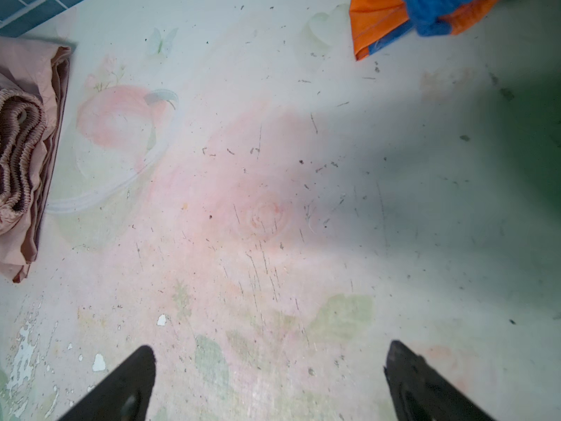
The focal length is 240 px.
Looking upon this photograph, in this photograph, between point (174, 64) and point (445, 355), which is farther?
point (174, 64)

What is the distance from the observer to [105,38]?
323 mm

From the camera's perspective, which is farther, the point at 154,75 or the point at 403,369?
the point at 154,75

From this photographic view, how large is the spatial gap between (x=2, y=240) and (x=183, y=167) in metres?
0.346

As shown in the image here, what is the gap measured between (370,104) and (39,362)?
46.3 cm

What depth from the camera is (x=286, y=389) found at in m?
0.175

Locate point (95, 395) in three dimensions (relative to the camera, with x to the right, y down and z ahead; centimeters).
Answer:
(-5.4, 5.0, 6.4)

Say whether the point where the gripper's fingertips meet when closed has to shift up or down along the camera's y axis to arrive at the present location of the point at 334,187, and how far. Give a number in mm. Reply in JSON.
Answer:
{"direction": "up", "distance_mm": 69}

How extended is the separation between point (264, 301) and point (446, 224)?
13.8cm

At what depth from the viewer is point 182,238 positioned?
0.746 ft

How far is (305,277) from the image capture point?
18.3 centimetres

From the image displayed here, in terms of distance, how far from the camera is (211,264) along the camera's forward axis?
212mm

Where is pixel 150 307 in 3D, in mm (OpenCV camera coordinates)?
(-132, 92, 229)

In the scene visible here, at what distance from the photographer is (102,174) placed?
284 millimetres

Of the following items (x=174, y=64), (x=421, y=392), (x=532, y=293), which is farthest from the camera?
(x=174, y=64)

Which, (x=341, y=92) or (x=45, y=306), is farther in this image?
(x=45, y=306)

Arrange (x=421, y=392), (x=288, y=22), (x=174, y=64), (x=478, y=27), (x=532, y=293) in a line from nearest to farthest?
(x=421, y=392)
(x=532, y=293)
(x=478, y=27)
(x=288, y=22)
(x=174, y=64)

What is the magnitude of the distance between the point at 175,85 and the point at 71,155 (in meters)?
0.193

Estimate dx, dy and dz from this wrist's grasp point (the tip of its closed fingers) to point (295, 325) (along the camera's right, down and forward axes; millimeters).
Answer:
(18, 29, 87)

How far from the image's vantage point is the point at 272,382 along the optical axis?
179 mm

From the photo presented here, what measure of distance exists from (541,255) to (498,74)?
0.350 feet

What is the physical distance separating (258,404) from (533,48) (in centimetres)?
29.2

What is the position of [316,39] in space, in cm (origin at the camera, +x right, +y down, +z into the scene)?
(3.0, -13.7, 21.0)

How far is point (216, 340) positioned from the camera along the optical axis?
0.655 ft

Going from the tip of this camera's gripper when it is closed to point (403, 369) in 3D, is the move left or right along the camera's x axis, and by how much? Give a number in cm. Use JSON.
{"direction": "right", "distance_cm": 4.9}

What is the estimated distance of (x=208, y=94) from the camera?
242 millimetres

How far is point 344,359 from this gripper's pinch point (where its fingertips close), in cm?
10.0
